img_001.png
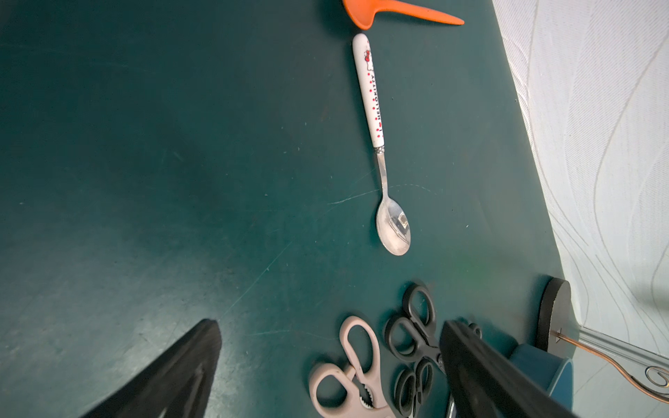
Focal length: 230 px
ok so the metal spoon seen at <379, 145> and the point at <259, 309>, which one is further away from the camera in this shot I'd go with the metal spoon seen at <379, 145>.
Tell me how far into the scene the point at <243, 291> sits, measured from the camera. It's 16.1 cm away.
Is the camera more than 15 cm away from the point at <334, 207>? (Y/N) Y
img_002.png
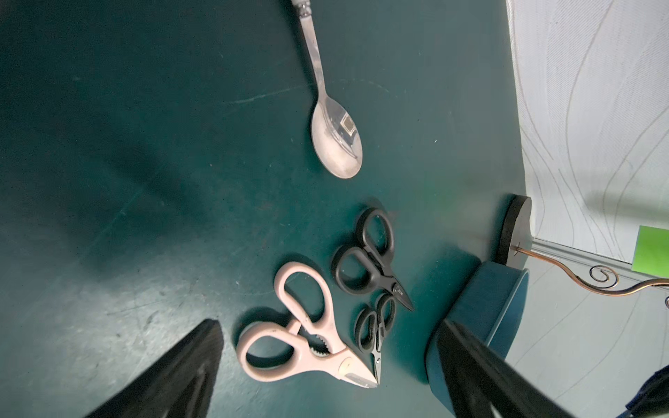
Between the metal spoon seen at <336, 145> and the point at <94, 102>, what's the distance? Roughly 11.2 cm.
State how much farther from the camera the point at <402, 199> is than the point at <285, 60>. I'd say 10.1 cm.
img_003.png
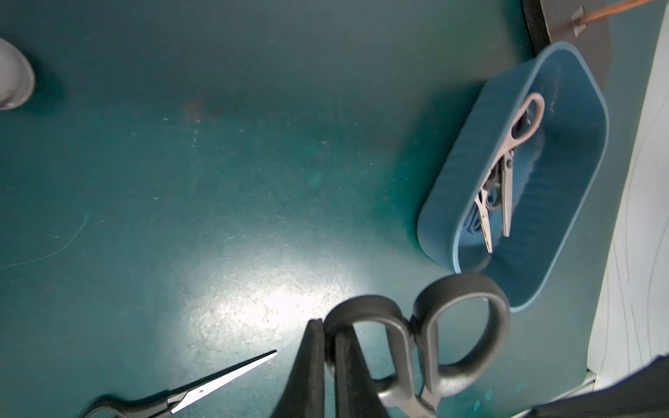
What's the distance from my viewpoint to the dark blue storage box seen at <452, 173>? The camera is 24.3 cm from the dark blue storage box seen at <452, 173>.
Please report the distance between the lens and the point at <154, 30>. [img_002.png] It's 9.6 cm away.
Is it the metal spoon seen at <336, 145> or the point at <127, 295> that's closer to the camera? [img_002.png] The point at <127, 295> is closer.
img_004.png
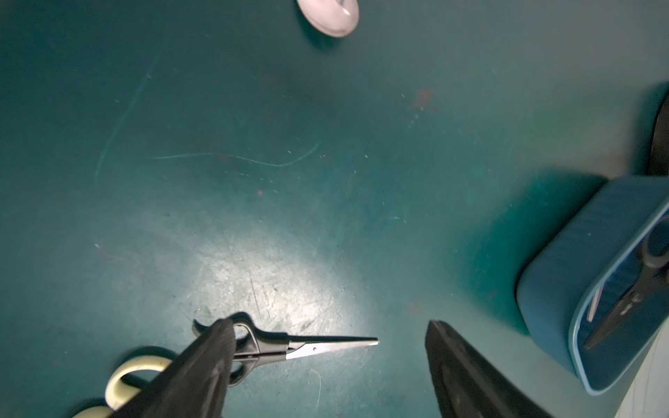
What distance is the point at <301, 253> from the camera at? It's about 18.9 cm away.
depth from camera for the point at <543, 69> Maybe 23.5 cm.
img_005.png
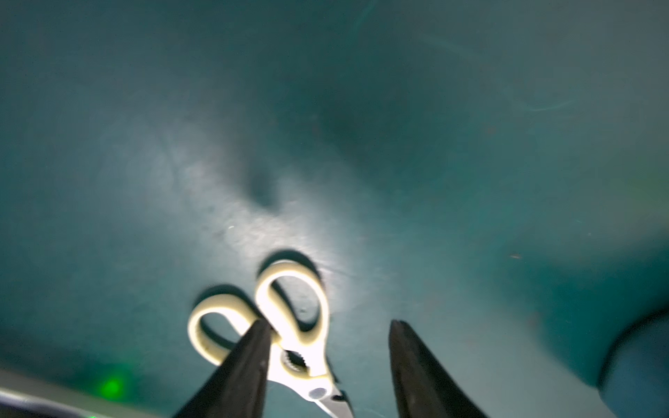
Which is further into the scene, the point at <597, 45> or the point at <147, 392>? The point at <147, 392> is further.
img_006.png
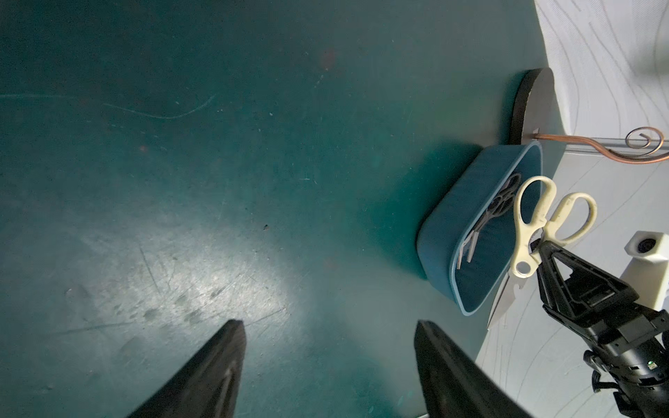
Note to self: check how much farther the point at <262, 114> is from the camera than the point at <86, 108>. My estimate is 5.2 cm.
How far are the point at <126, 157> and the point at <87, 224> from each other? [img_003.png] 5.1 cm or so.
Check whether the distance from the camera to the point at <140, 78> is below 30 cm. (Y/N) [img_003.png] Y
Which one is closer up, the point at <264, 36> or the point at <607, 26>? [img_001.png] That's the point at <264, 36>.
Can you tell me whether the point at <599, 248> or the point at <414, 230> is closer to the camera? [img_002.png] Should be the point at <414, 230>.
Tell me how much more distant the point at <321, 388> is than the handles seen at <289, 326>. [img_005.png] By about 3.1 cm.
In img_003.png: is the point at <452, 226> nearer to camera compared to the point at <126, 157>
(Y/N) N
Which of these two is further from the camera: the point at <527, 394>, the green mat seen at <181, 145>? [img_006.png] I think the point at <527, 394>.
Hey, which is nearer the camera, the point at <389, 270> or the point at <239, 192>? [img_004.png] The closer one is the point at <239, 192>.
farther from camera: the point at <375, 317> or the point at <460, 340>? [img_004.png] The point at <375, 317> is deeper.
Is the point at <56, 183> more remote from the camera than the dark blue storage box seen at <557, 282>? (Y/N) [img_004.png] N
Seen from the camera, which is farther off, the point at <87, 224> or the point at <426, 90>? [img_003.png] the point at <426, 90>
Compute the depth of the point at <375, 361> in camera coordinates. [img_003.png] Close to 28.0 cm.
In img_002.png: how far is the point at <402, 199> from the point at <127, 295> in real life Roughly 21.2 cm in a straight line.
